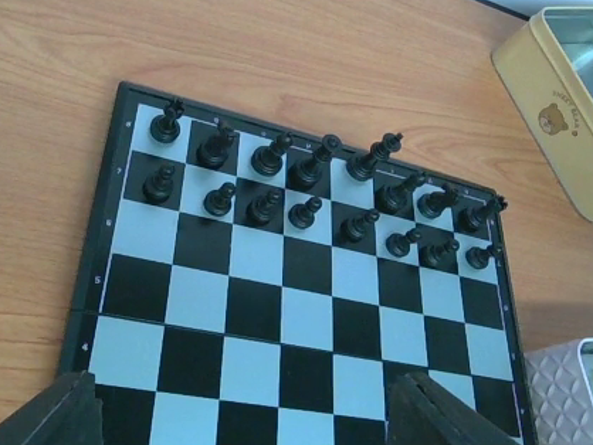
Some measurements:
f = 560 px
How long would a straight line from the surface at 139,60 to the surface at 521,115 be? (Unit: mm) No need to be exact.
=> around 341 millimeters
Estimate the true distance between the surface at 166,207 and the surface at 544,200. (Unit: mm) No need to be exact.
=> around 325 millimeters
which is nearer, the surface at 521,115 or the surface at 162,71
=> the surface at 162,71
